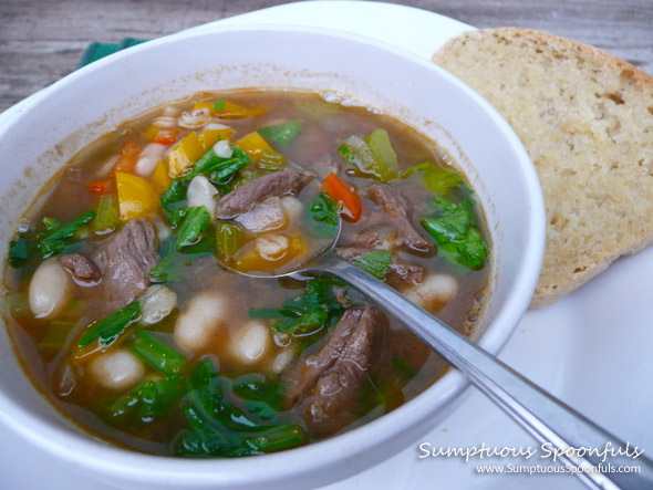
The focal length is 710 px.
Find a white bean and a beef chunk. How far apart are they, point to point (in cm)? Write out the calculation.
White bean: at (50, 290), depth: about 19.2 cm
Beef chunk: at (337, 373), depth: about 17.8 cm
Offset across the image: about 8.0 cm
Depth offset = 19.2 - 17.8 = 1.4 cm
Total distance = sqrt(offset across the image^2 + depth offset^2) = sqrt(8.0^2 + 1.4^2) = 8.1 cm
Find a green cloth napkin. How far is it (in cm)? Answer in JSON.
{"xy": [106, 50], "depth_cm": 28.2}
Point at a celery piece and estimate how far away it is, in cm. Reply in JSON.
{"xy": [383, 154], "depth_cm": 22.8}
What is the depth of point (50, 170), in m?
0.223
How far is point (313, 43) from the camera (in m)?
0.241
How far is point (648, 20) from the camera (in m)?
0.367
